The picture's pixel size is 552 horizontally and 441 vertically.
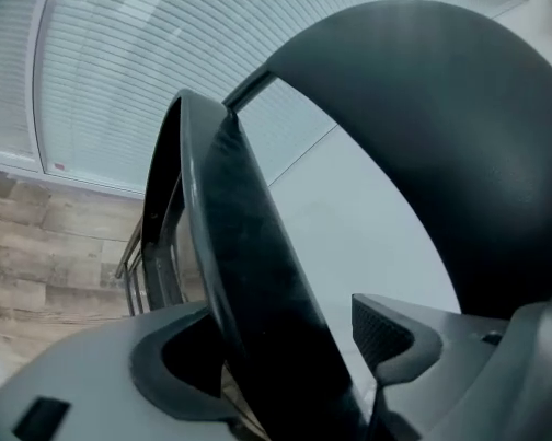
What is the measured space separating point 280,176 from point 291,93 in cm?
46.8

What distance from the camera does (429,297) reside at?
41.8 cm

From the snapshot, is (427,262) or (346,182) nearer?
(427,262)

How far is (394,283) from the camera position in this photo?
52.8 centimetres

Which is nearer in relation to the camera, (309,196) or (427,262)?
(427,262)

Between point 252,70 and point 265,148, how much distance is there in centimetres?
34.1

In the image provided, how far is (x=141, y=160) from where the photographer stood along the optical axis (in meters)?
0.577

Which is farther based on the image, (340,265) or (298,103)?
(340,265)

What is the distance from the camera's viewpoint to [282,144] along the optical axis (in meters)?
0.733

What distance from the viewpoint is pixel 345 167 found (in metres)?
0.696

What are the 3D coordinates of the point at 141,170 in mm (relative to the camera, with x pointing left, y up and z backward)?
(596, 218, -615)

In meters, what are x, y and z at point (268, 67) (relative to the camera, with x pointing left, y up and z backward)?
(0.010, 0.149, -0.126)

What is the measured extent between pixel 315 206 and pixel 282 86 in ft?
1.883

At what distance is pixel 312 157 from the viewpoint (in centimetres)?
83.0

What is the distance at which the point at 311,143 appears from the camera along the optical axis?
30.03 inches

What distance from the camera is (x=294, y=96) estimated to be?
53.4cm

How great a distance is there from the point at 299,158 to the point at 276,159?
12.6cm

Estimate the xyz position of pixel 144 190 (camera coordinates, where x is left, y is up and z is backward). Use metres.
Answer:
(0.660, 0.143, -0.711)

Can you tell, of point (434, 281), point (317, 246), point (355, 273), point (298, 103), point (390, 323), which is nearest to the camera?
point (390, 323)

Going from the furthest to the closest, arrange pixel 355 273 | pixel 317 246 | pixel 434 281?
pixel 317 246 → pixel 355 273 → pixel 434 281

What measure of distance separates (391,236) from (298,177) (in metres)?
0.595

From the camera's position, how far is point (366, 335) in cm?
9.1

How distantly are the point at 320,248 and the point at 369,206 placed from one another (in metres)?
0.334
